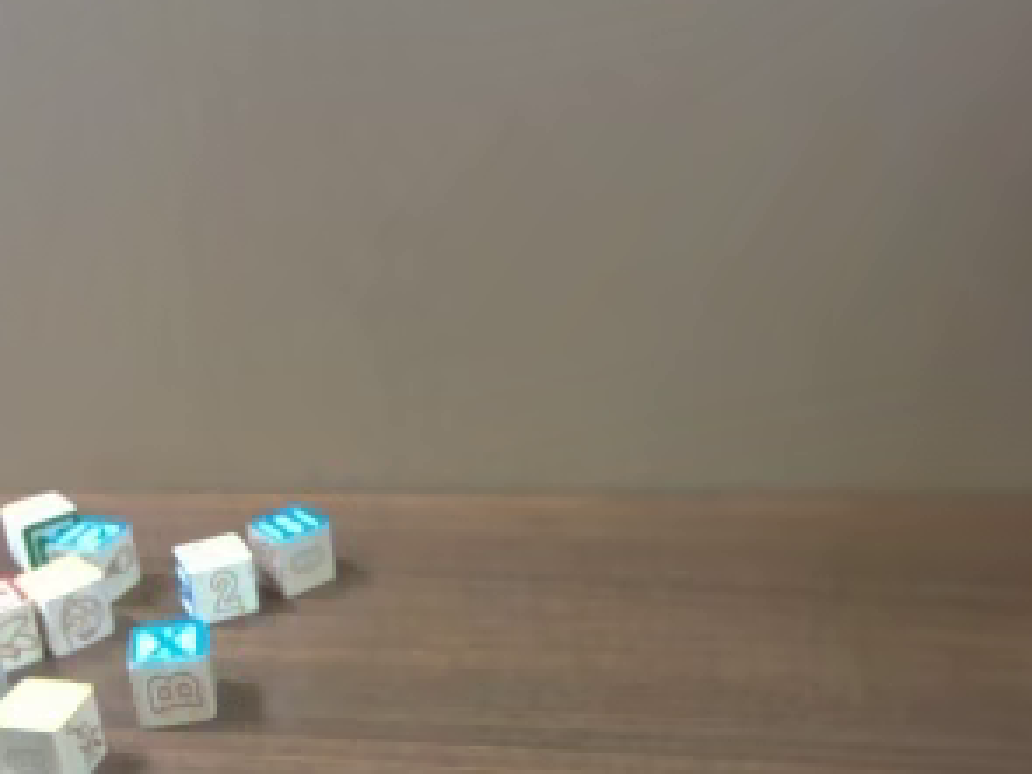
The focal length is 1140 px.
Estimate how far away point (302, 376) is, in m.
0.620
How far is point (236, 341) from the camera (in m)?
0.615
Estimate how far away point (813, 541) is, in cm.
55.5
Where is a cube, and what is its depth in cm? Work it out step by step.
Location: (169, 646)
Edges: (165, 621), (177, 722)
Span in pixels = sqrt((177 - 165)**2 + (722 - 621)**2) = 102 px
Actual span ~ 4.0 cm
Distance = focal length * actual span / span in pixels = 1140 * 4.0 / 102 = 44.7 cm
